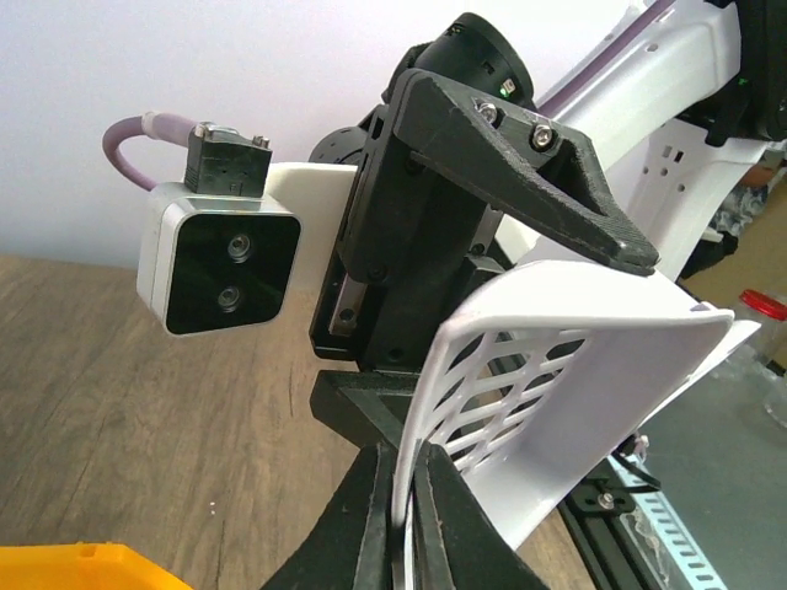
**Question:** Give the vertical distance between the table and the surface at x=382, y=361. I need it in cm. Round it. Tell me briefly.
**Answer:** Its height is 24 cm.

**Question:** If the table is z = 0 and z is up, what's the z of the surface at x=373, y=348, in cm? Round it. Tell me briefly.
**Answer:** It's 24 cm up.

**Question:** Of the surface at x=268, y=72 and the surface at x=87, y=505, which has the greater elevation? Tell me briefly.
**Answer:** It's the surface at x=268, y=72.

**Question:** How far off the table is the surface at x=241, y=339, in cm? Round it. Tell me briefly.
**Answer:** Its height is 0 cm.

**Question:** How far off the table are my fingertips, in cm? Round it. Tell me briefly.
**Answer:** The drop is 28 cm.

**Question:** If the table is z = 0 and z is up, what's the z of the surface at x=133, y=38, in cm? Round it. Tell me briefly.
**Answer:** Its height is 26 cm.

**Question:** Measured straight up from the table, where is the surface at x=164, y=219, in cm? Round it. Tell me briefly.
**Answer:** Its height is 30 cm.

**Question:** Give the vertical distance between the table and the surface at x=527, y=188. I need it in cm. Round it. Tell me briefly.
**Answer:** It's 33 cm up.

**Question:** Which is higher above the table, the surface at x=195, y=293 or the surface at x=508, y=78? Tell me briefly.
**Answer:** The surface at x=508, y=78 is higher.

